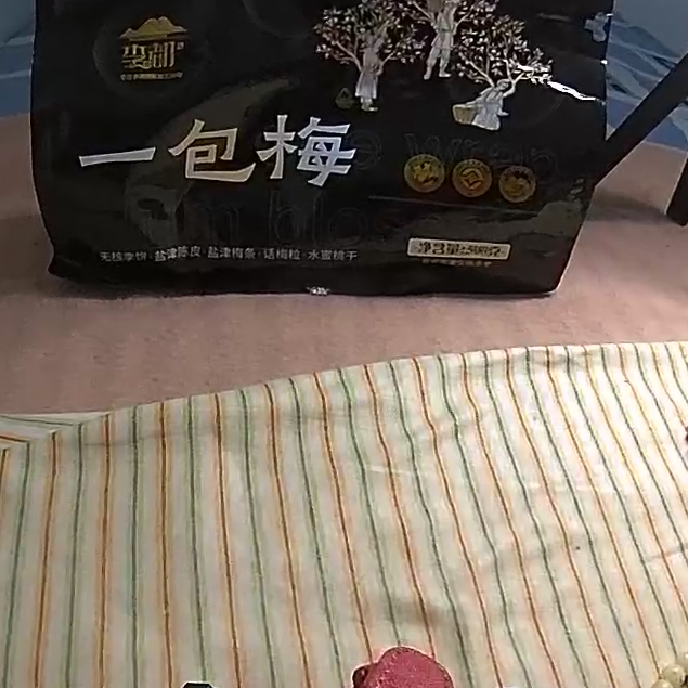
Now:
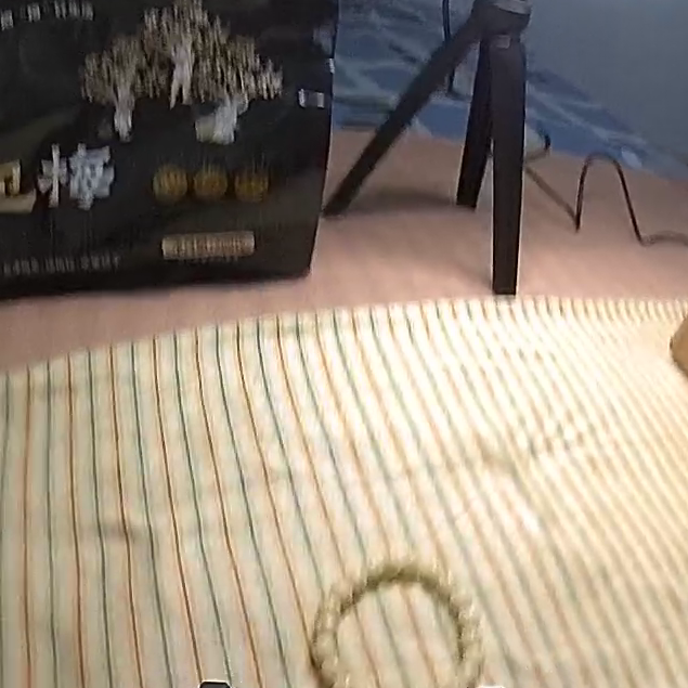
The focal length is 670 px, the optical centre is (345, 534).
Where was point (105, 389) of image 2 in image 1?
[369, 420]
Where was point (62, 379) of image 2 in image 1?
[313, 403]
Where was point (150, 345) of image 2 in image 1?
[412, 366]
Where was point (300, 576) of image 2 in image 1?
[617, 672]
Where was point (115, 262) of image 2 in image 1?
[349, 257]
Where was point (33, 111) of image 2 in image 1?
[252, 67]
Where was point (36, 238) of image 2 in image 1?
[251, 220]
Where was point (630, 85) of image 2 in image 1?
out of view
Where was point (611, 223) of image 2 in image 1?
out of view
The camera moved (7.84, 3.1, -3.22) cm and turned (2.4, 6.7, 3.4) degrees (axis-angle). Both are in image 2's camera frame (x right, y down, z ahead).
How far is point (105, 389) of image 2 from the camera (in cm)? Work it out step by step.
Match in image 1: (369, 420)
Lens distortion: too large to triangulate
Depth by eye ≈ 26.0 cm
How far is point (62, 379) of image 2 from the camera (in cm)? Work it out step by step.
Match in image 1: (313, 403)
Lens distortion: too large to triangulate
Depth by eye ≈ 25.8 cm
